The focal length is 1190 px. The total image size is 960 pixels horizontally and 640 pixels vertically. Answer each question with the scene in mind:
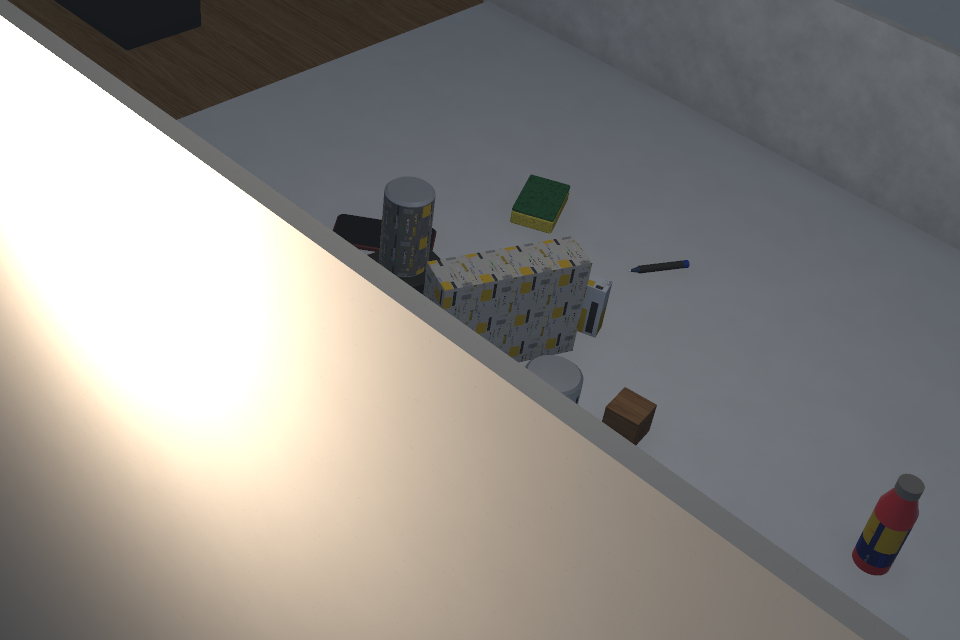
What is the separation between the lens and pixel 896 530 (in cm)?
136.9

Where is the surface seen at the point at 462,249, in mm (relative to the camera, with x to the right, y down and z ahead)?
(-27, -107, 1810)

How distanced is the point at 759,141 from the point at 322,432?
1.37 metres

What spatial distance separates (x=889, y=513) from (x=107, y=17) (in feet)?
10.24

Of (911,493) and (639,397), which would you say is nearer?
(911,493)

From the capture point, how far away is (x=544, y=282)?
5.080 feet

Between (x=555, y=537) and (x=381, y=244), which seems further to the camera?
(x=381, y=244)

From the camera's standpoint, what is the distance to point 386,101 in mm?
2108

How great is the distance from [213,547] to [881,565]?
2.533 ft

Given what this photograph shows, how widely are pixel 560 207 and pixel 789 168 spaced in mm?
478

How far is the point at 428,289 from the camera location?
1.54 metres

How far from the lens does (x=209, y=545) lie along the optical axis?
1.28 meters

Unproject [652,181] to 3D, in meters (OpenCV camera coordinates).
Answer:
(0.291, -0.234, 2.014)

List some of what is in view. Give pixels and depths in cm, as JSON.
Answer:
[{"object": "bottle", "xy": [889, 526], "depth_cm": 136.9}, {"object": "box", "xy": [516, 295], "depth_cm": 154.3}]

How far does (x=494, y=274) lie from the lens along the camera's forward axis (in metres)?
1.52

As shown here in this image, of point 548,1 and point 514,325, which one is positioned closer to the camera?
point 514,325

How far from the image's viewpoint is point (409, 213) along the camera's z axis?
59.65 inches

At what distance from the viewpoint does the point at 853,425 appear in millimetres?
1616
